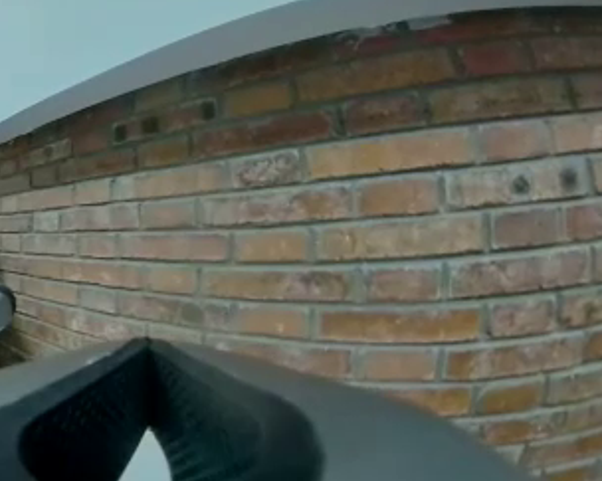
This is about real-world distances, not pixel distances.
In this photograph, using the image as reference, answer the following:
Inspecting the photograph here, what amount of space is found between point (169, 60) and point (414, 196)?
385 mm

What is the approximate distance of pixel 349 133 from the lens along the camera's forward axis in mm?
426

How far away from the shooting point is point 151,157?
467 millimetres

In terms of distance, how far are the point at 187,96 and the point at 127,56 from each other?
141 millimetres

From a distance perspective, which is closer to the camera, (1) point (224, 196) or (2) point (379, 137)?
(2) point (379, 137)

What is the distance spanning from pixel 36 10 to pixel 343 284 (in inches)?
29.14

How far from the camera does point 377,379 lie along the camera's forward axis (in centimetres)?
45.5

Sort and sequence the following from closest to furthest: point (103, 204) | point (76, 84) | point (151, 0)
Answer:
1. point (151, 0)
2. point (76, 84)
3. point (103, 204)

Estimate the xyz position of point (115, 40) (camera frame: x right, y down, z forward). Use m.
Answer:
(-0.238, -0.287, 0.308)

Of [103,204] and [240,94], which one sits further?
[103,204]

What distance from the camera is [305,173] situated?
1.445 feet

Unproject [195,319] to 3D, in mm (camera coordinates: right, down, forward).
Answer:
(-169, 139, 486)

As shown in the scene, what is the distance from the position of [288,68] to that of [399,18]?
0.558ft

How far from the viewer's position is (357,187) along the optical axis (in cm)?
43.4

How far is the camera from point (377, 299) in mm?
445

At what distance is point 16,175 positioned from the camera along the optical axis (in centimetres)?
51.7

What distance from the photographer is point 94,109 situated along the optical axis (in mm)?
468

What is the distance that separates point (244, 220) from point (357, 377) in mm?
286

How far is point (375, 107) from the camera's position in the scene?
0.418 meters

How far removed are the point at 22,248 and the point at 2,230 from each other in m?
0.117

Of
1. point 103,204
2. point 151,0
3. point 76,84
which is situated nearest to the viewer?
point 151,0

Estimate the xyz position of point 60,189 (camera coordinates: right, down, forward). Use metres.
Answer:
(-0.514, -0.104, 0.502)

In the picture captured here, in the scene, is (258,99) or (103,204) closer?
(258,99)
